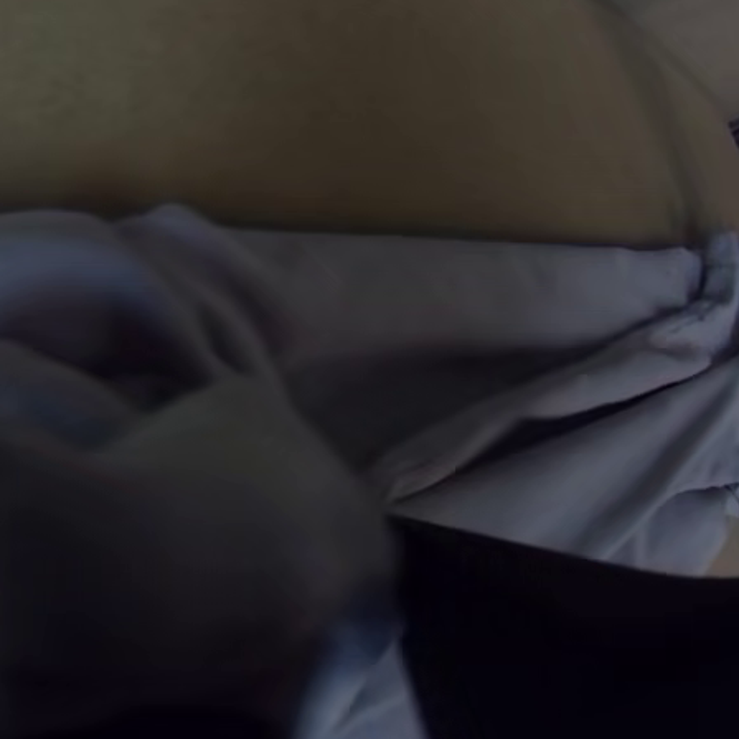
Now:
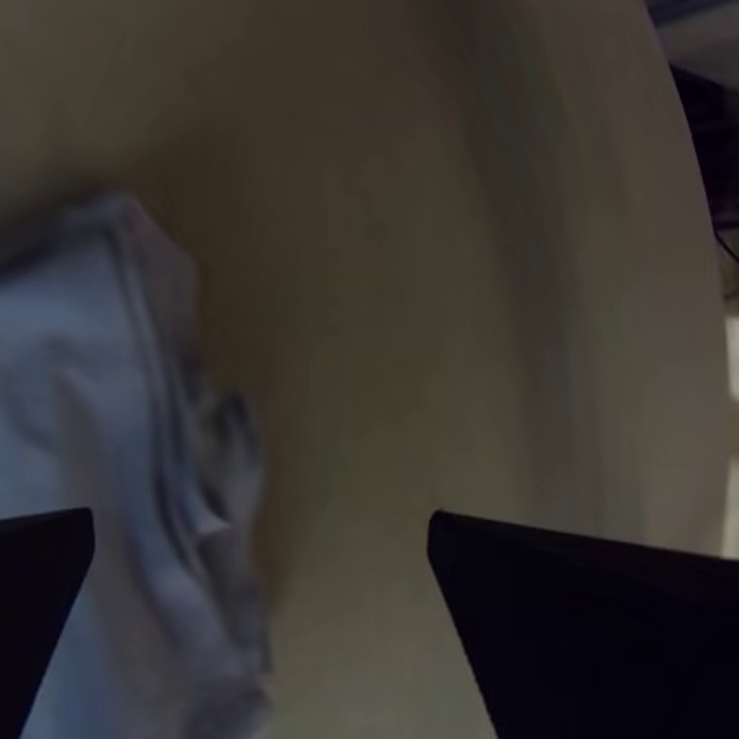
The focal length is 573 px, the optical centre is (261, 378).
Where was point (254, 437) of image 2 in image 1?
hidden
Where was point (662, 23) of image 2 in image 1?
[738, 143]
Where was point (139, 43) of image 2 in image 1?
[529, 64]
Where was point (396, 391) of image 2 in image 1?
hidden
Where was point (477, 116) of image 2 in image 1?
[692, 201]
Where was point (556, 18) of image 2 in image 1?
[701, 134]
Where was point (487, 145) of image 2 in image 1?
[700, 226]
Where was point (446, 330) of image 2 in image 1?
hidden
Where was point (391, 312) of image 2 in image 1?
hidden
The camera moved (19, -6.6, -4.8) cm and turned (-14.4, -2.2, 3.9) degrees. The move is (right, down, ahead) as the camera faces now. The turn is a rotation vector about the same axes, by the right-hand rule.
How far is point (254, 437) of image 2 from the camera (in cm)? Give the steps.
Match in image 1: hidden, so can't triangulate
Depth ≈ 25.7 cm
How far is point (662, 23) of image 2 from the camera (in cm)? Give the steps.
Match in image 1: (738, 143)
Lens distortion: too large to triangulate
Depth ≈ 53.1 cm
